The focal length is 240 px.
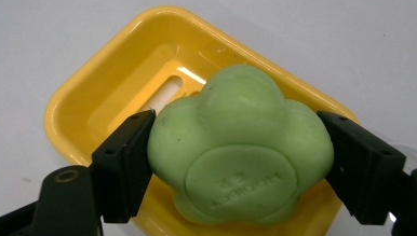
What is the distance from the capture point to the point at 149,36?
130mm

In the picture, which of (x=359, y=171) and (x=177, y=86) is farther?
(x=177, y=86)

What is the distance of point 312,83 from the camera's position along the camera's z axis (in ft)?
0.48

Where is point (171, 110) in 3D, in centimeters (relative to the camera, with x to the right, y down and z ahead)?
(-1.2, -0.2, 7.4)

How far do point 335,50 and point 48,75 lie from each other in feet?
0.63

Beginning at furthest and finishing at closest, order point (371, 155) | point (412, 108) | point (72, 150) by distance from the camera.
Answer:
point (412, 108) → point (72, 150) → point (371, 155)

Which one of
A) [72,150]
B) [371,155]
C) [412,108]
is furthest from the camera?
[412,108]

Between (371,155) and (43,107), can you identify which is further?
(43,107)

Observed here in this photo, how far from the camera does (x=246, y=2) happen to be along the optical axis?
0.17m

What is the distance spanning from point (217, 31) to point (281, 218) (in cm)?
9.2

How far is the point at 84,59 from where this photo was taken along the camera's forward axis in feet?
0.52

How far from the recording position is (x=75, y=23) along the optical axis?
17.1 centimetres

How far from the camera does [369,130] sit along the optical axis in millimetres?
134

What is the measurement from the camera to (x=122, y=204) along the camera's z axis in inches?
2.68

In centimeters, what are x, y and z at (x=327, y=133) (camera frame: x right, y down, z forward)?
(3.7, 0.5, 7.2)

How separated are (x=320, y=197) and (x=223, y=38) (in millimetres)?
85

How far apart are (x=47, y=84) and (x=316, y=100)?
162 millimetres

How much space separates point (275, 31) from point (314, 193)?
11.7 cm

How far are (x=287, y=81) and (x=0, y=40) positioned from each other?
19.6 cm

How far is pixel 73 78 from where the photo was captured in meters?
0.11

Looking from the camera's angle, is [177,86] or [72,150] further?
[177,86]

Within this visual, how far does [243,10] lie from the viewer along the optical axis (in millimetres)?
168

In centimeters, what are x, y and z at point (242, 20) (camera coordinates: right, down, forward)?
(2.4, -6.9, 16.5)
